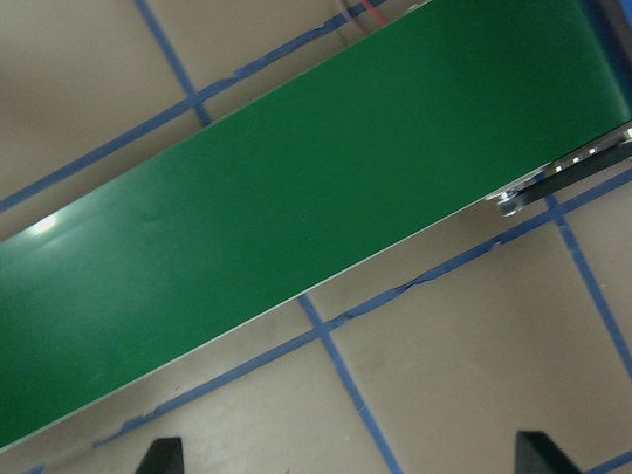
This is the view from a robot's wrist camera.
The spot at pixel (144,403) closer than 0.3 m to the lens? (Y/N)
N.

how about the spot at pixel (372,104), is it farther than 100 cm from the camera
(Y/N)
N.

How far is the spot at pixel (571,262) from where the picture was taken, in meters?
That's 0.493 m.

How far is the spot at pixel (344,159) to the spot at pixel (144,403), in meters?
About 0.297 m.

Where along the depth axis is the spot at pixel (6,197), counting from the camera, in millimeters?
Somewhere near 492 mm.

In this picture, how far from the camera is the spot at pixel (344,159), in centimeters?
Roughly 41.6 cm from the viewpoint.

